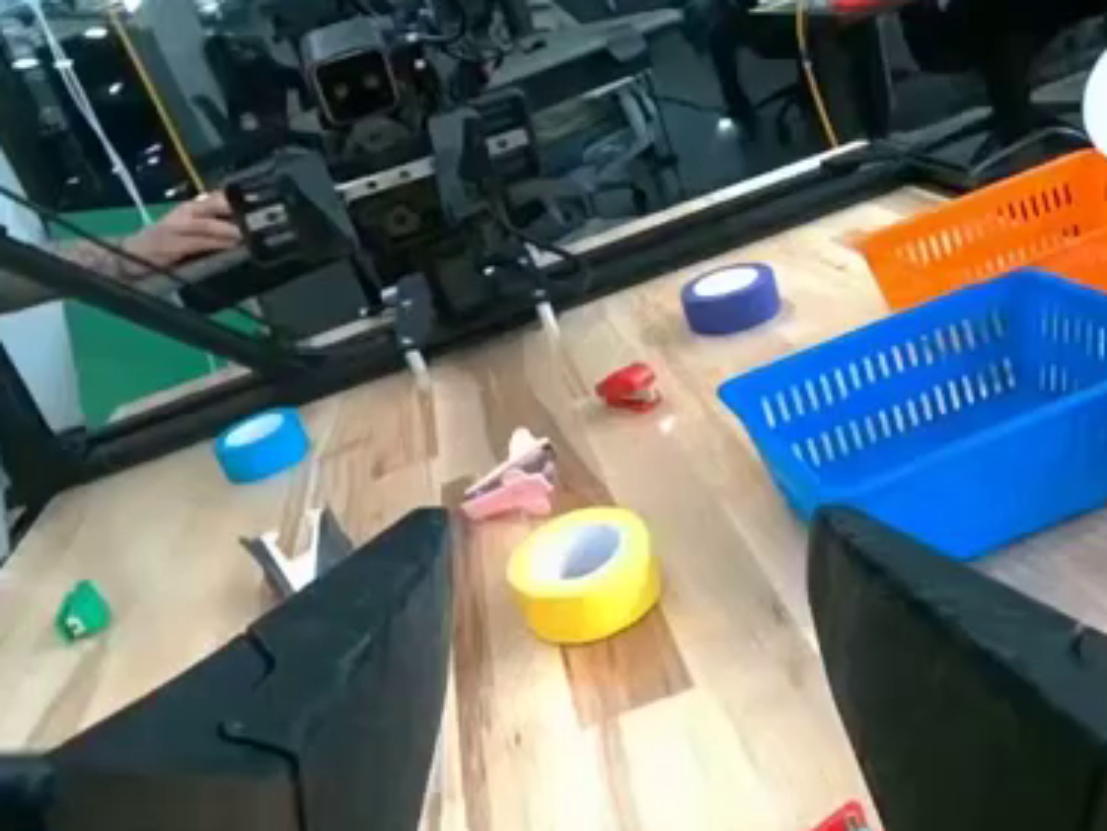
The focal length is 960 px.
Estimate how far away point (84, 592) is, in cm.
53.3
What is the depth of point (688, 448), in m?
0.495
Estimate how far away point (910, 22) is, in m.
2.725
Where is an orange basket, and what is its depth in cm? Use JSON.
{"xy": [1046, 220], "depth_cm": 54.2}
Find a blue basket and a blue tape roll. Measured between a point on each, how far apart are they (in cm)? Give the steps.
Blue basket: pixel (981, 365), depth ≈ 43.1 cm
Blue tape roll: pixel (261, 442), depth ≈ 64.0 cm
Offset across the image ≈ 39.2 cm
Depth offset = 64.0 − 43.1 = 20.9 cm
Straight-line distance = √(offset across the image² + depth offset²) = √(39.2² + 20.9²) = 44.4 cm
